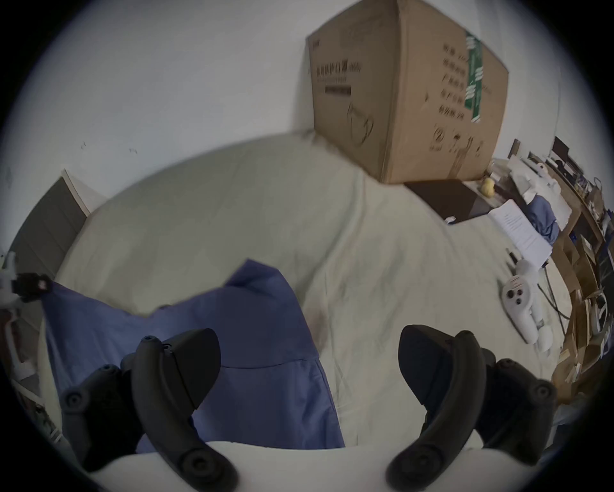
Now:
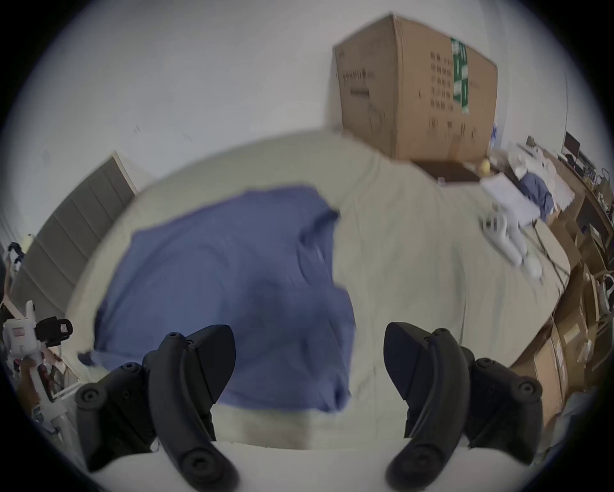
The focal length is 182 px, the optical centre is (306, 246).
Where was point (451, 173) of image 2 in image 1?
[456, 202]
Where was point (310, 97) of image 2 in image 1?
[276, 96]
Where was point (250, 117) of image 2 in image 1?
[203, 123]
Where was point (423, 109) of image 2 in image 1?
[428, 116]
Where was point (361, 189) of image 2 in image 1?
[340, 250]
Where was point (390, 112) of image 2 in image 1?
[382, 116]
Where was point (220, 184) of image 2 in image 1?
[153, 224]
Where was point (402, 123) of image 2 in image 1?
[400, 134]
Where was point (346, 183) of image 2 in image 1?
[315, 236]
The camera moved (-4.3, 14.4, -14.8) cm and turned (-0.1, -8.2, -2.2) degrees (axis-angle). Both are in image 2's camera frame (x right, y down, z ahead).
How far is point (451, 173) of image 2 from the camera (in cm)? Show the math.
Same point in image 1: (456, 202)
Lens distortion: too large to triangulate
Depth by eye: about 44.3 cm
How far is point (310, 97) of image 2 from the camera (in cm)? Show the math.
Same point in image 1: (276, 96)
Lens distortion: too large to triangulate
Depth by eye: about 79.4 cm
